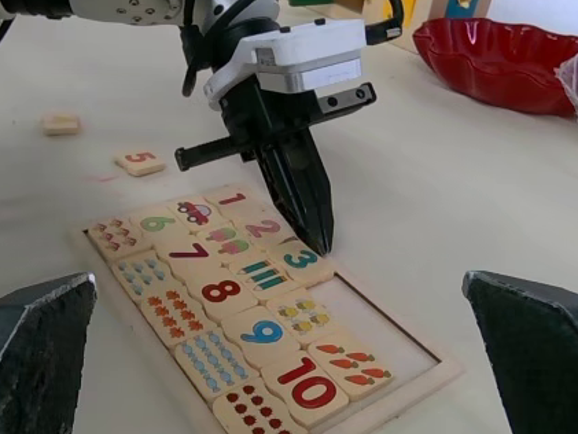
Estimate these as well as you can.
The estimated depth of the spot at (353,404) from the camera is 9.3 inches.
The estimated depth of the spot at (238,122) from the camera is 12.5 inches.
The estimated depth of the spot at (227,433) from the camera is 8.5 inches.
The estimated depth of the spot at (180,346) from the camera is 9.8 inches.
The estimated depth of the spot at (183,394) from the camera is 9.1 inches.
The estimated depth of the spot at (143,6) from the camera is 12.5 inches.
